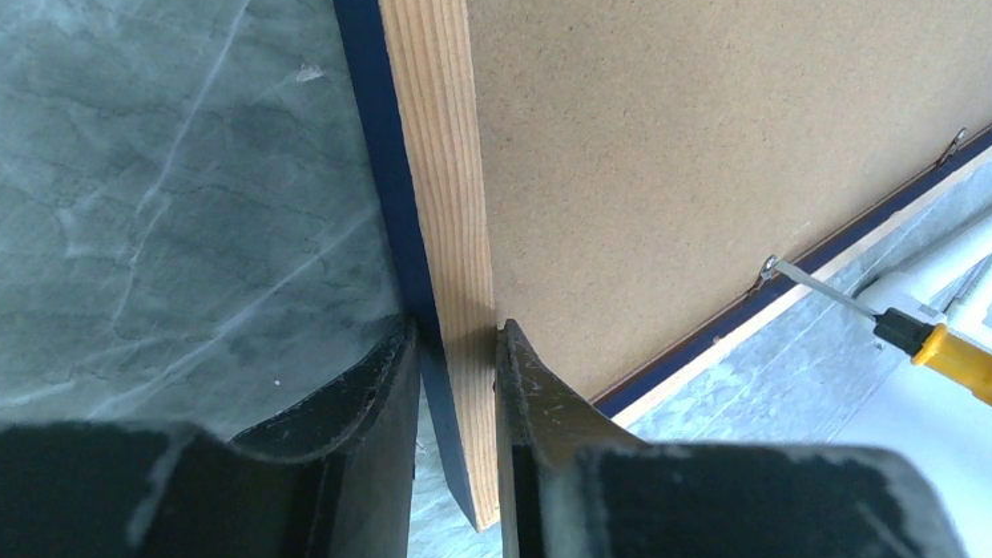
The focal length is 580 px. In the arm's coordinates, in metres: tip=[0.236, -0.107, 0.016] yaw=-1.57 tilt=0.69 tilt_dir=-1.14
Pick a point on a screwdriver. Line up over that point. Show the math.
Screwdriver: pixel (938, 350)
Spot straight below the gripper: (460, 327)
Error right in the image ≈ 0.170 m
Error up in the image ≈ -0.050 m
Image right, in the arm's axes = (cos(yaw), sin(yaw)) = (cos(-1.57), sin(-1.57)) = (0.001, -1.000)
Image up, in the arm's axes = (-sin(yaw), cos(yaw)) = (1.000, 0.001)
Move = error right * image right + error up * image up = 0.170 * (0.001, -1.000) + (-0.050) * (1.000, 0.001) = (-0.050, -0.170) m
Target = tip + move = (0.236, -0.107) + (-0.050, -0.170) = (0.186, -0.277) m
Length of the move = sqrt((-0.050)^2 + (-0.170)^2) = 0.177 m
Already lined up (within 0.02 m)? 0.177 >= 0.02, so no
